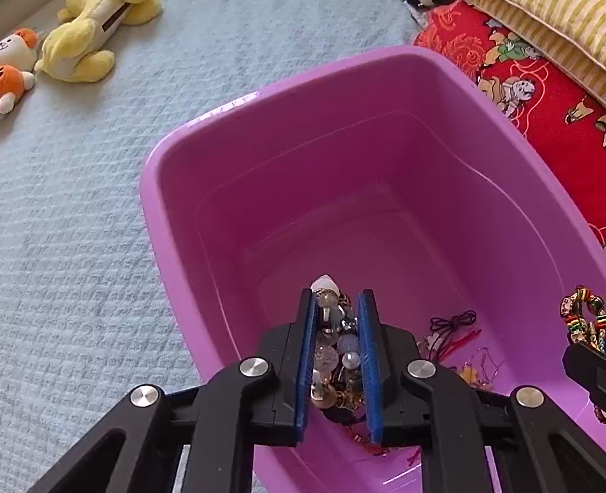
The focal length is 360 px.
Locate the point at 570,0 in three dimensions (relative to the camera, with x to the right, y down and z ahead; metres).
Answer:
(0.203, -0.186, 0.164)

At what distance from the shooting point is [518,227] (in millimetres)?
245

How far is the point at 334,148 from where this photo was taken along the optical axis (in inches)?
12.08

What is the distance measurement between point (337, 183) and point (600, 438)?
13.48 inches

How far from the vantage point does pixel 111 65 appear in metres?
0.472

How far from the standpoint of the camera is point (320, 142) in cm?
28.8

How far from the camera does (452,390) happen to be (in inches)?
2.82

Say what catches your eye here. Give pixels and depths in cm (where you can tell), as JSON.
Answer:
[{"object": "red string", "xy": [458, 344]}, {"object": "pale blue bedspread", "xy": [19, 258]}, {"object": "purple plastic bin", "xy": [326, 102], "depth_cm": 25.1}, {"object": "braided multicolour bracelet", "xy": [583, 307]}]

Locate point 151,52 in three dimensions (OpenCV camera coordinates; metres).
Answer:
(-0.261, -0.311, 0.487)

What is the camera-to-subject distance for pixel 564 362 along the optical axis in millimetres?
120

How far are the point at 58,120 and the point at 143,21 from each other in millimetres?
240

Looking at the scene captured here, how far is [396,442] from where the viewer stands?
68 mm

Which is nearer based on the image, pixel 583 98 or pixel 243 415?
pixel 243 415

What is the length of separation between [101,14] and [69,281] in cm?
44.2

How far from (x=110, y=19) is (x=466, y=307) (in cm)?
70.0

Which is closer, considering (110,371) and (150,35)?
(110,371)

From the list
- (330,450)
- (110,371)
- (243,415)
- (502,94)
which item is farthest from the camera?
(110,371)

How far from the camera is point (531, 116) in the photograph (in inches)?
9.64
